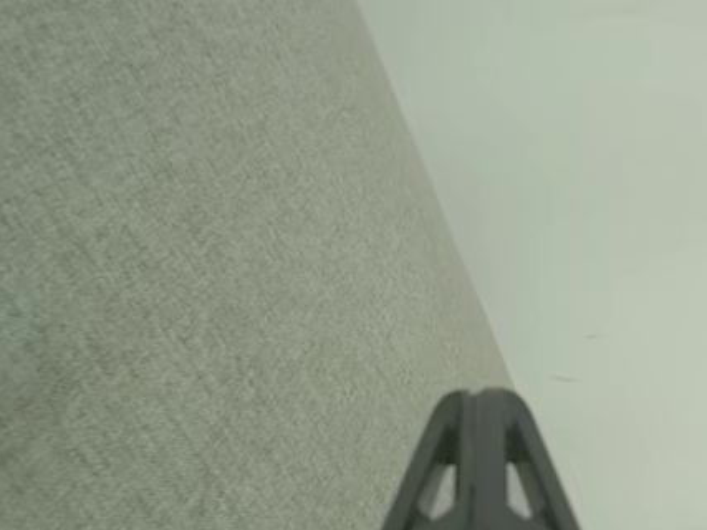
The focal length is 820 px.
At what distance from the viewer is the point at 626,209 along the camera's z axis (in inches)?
19.74

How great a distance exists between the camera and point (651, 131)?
0.47 m

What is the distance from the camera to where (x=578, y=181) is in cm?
50.2

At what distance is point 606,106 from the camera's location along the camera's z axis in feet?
1.54
